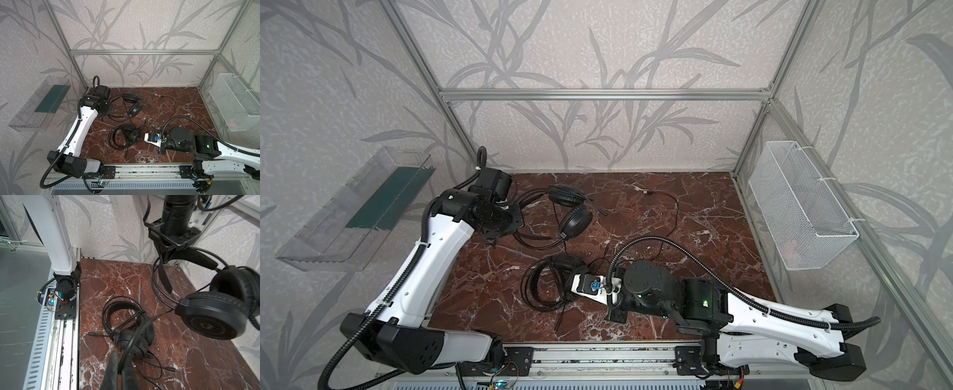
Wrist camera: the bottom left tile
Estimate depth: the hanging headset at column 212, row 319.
8 inches
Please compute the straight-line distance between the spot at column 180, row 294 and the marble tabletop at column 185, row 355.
12 inches
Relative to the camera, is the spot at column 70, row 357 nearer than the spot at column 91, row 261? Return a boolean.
true
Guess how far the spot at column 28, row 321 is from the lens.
13 inches
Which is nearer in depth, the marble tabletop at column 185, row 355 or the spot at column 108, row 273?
the marble tabletop at column 185, row 355
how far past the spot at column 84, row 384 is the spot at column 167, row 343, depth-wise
7 inches
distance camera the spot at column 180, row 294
27 inches
